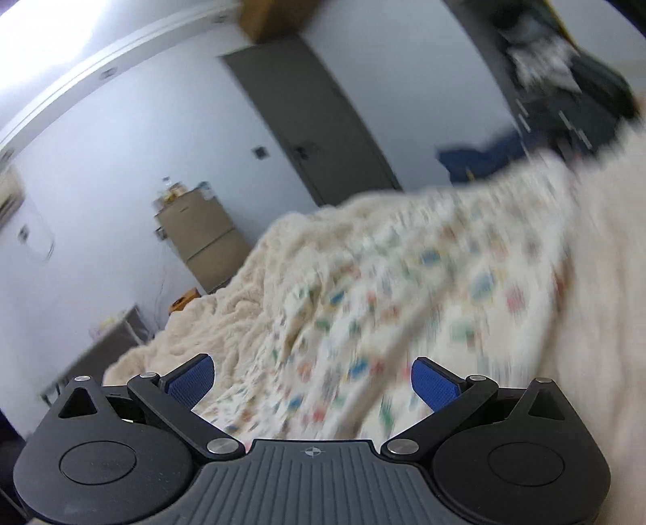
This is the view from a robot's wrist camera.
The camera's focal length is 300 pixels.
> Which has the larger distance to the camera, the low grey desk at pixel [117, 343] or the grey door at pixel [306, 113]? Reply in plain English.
The grey door, it's more distant.
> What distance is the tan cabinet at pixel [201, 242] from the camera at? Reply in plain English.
It's roughly 1.7 m from the lens.
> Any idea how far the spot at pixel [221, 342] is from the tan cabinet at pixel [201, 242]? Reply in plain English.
roughly 1.1 m
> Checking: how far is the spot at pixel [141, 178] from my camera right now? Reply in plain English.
Maybe 1.8 m.
